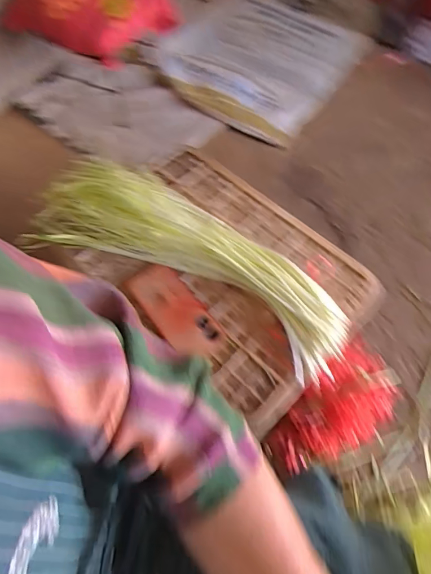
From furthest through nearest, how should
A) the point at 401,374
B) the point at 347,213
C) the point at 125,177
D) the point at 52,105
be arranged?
the point at 52,105, the point at 347,213, the point at 401,374, the point at 125,177

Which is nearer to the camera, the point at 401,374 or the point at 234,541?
the point at 234,541

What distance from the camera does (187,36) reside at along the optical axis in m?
1.140

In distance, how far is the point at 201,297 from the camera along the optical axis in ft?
2.061

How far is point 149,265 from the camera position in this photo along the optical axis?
25.12 inches

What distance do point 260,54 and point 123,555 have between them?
140.5 centimetres

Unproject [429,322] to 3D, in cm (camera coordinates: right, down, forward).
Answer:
(47.4, 7.8, 90.4)

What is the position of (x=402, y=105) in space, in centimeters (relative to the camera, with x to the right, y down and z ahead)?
(50.8, -49.3, 110.8)

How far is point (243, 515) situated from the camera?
0.261 metres

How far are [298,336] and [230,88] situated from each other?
0.972 m

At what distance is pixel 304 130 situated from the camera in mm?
1138

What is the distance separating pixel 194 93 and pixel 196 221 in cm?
73.6

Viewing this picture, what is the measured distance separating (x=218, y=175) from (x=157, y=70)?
65.2cm

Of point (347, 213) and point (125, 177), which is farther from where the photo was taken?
point (347, 213)

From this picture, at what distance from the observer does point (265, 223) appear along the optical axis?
2.303ft

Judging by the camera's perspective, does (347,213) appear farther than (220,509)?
Yes

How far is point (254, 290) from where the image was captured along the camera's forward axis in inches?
24.24

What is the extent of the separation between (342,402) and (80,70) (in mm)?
992

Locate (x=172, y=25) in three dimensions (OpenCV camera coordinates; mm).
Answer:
(-116, -703, 1095)

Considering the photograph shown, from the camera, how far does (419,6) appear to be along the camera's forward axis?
4.086 ft

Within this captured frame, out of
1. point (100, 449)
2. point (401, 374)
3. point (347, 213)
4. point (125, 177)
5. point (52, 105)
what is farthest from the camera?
point (52, 105)

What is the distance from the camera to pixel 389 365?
828 mm

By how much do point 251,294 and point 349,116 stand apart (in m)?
0.750
